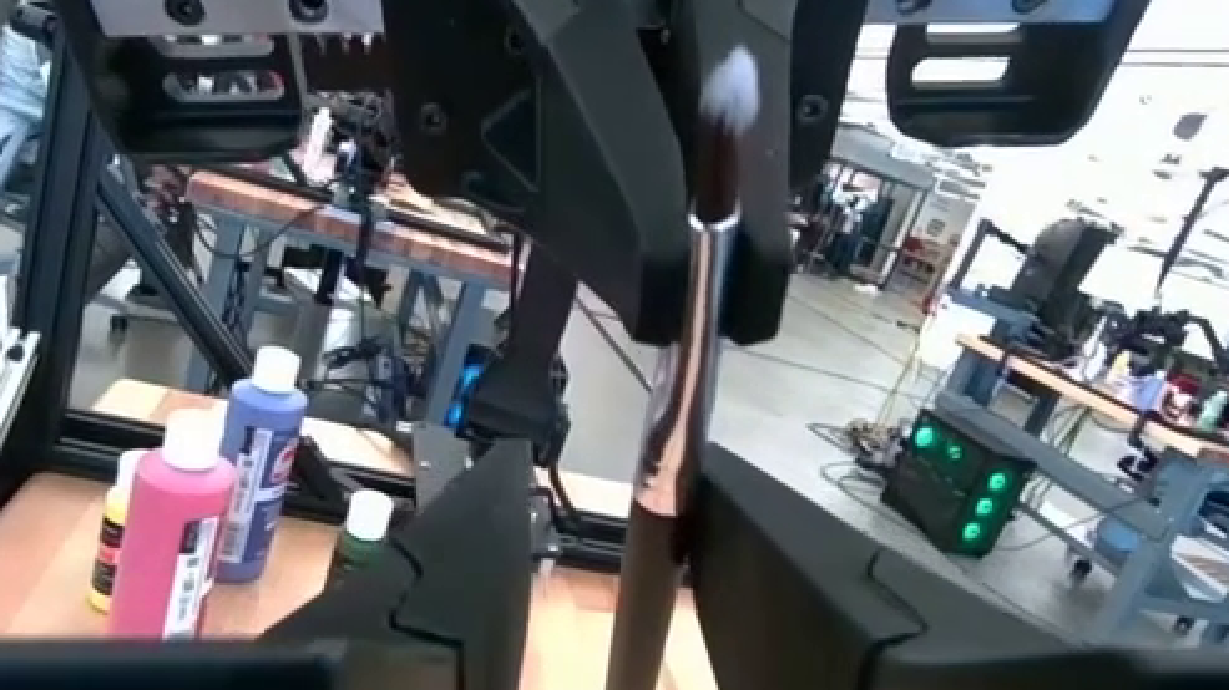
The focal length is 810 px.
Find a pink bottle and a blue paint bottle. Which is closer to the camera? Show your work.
Pink bottle: at (185, 477), depth ≈ 40.9 cm
Blue paint bottle: at (263, 397), depth ≈ 52.6 cm
Depths: 40.9 < 52.6
Closer to the camera: pink bottle
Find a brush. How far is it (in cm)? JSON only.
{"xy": [729, 95], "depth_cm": 6.7}
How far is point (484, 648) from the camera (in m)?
0.066
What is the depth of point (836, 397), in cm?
519.2
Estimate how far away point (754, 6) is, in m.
0.100
